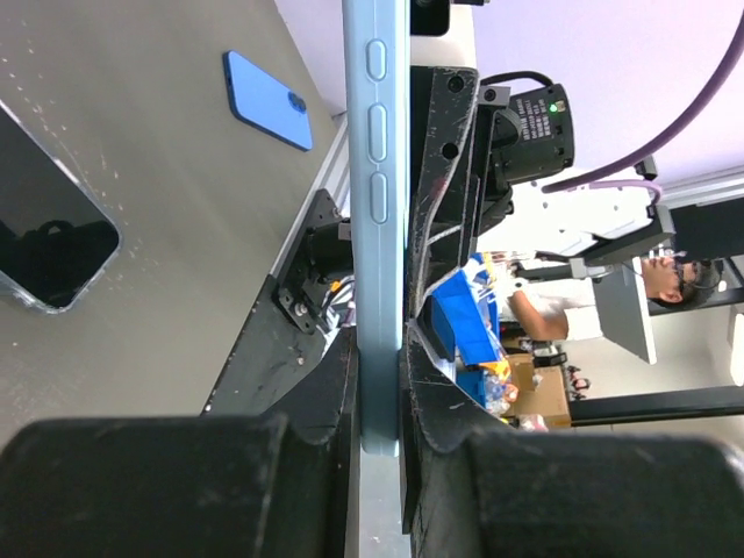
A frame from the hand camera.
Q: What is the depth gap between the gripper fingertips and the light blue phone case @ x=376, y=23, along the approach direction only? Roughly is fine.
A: Around 2 centimeters to go.
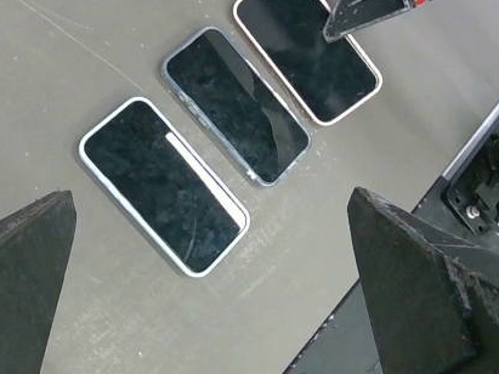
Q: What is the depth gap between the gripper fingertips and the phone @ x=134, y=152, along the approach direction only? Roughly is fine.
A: Around 16 centimeters to go.
